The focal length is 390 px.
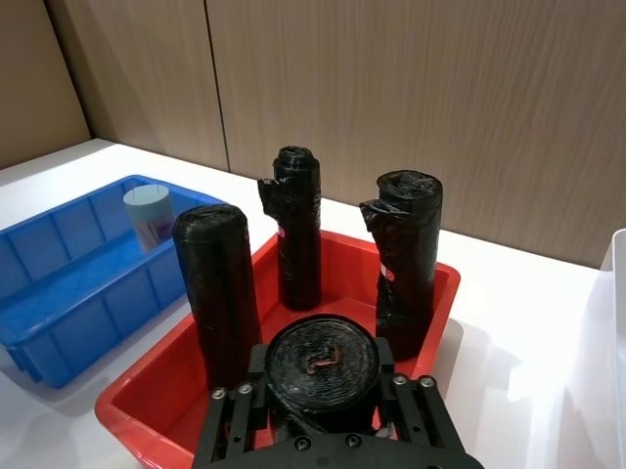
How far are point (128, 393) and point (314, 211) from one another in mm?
193

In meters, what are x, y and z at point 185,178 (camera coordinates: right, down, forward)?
(-0.217, -0.098, 0.665)

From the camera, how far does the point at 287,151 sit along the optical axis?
0.324 meters

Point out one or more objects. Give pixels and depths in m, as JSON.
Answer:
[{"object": "blue box", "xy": [68, 284], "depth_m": 0.431}]

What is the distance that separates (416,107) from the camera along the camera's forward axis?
18.11 inches

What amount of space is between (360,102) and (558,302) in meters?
0.325

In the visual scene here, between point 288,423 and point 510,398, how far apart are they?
25.7 centimetres

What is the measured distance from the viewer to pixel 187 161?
0.721 m

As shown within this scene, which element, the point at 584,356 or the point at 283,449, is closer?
the point at 283,449

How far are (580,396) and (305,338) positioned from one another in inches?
9.05

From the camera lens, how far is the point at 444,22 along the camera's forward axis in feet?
1.319

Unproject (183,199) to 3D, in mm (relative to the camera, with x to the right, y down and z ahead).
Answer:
(-153, -42, 463)

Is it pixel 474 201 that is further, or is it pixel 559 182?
pixel 474 201

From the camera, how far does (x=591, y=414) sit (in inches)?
8.63

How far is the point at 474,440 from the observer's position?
28.2 centimetres

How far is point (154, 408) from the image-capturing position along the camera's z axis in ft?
0.877

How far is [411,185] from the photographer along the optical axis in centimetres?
26.4
